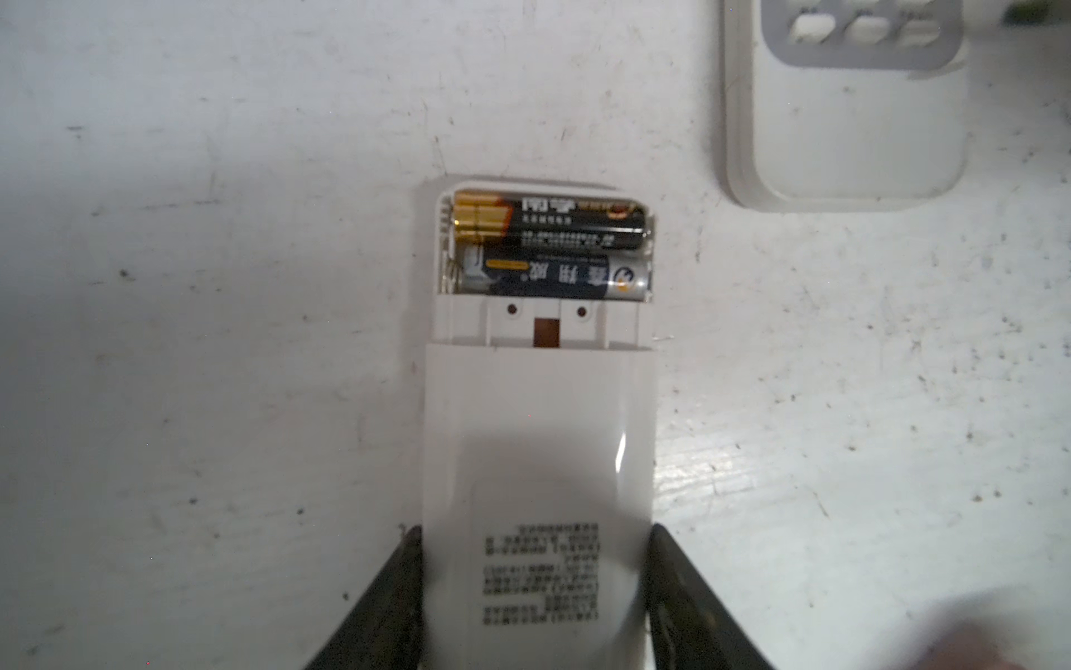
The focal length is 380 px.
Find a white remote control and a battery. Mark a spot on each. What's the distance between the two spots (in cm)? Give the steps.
White remote control: at (845, 75), depth ≈ 8.6 cm
Battery: at (519, 219), depth ≈ 8.6 cm
Gap in the image plane ≈ 8.1 cm
Depth gap = 8.6 - 8.6 = 0.0 cm
Total distance = sqrt(gap in the image plane^2 + depth gap^2) = sqrt(8.1^2 + 0.0^2) = 8.1 cm
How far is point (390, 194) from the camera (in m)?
0.094
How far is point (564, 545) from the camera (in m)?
0.086
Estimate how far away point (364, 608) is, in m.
0.069
